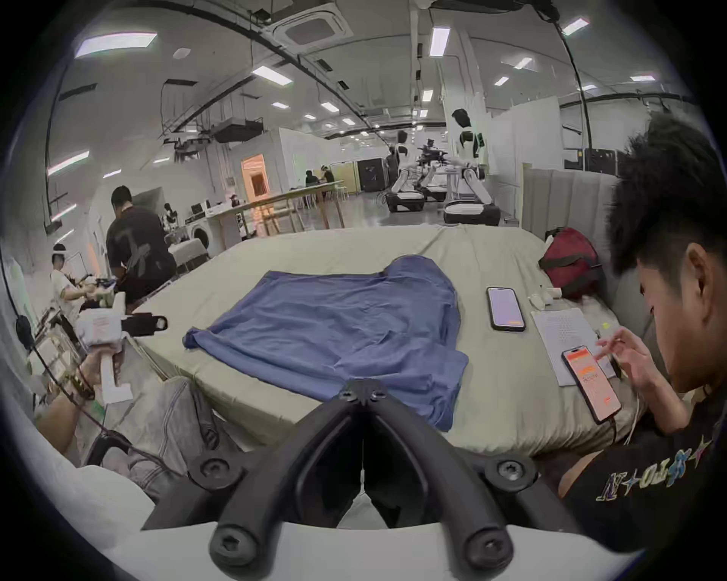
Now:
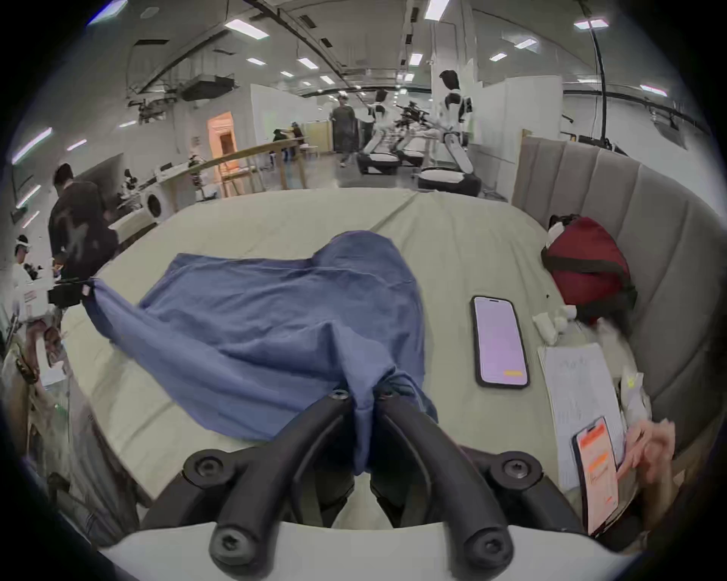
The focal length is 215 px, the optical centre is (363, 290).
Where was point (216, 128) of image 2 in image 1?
[249, 169]
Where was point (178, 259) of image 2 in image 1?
[269, 275]
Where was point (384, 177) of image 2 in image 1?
[412, 214]
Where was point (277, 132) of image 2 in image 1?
[309, 173]
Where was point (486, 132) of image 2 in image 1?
[500, 160]
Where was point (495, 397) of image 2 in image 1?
[503, 335]
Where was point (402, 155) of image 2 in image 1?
[426, 191]
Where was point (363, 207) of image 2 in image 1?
[407, 240]
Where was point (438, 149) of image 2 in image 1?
[458, 183]
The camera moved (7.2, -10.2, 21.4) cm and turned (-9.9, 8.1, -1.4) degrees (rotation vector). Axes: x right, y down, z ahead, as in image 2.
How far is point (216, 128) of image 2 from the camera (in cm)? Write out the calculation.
Same point in image 1: (249, 169)
Lens distortion: too large to triangulate
Depth by eye ≈ 462.1 cm
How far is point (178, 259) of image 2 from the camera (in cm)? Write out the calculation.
Same point in image 1: (269, 275)
Lens distortion: too large to triangulate
Depth by eye ≈ 44.8 cm
